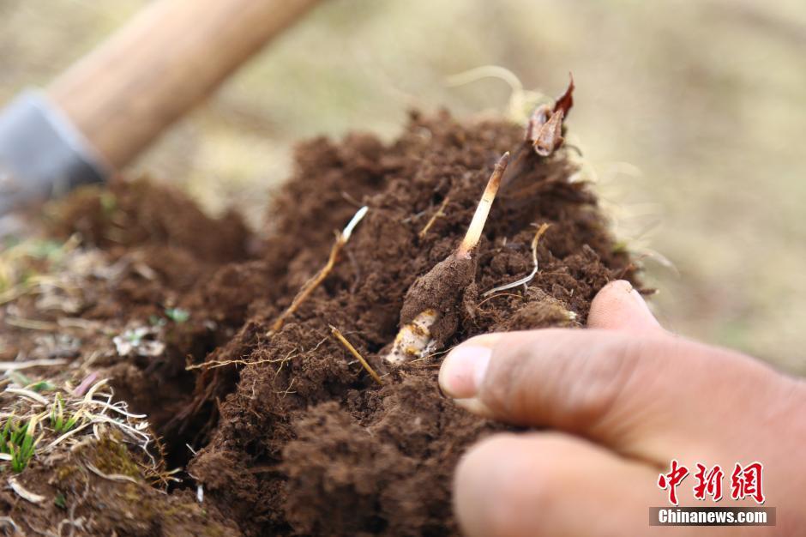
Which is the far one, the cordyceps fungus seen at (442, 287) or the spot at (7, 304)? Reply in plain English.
The spot at (7, 304) sits farther back.
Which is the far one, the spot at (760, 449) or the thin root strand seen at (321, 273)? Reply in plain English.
The thin root strand seen at (321, 273) sits farther back.
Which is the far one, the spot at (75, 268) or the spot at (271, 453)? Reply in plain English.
The spot at (75, 268) sits farther back.
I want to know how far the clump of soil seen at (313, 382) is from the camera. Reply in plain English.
Depth: 17.0 centimetres.
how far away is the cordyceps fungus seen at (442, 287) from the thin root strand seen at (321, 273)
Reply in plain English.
About 3.7 centimetres.
